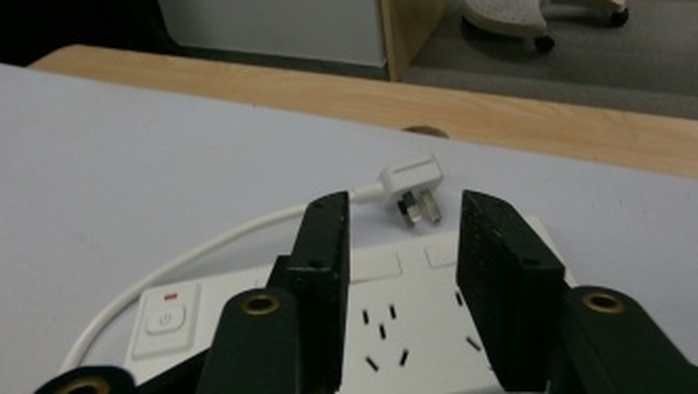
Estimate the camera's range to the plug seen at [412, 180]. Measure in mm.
263 millimetres
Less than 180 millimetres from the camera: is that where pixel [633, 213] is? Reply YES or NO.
NO
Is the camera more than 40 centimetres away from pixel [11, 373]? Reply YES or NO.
NO
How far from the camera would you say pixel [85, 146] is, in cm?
40.6 centimetres
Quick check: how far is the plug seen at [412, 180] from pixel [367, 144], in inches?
3.6 inches
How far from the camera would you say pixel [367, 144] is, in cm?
34.7 centimetres
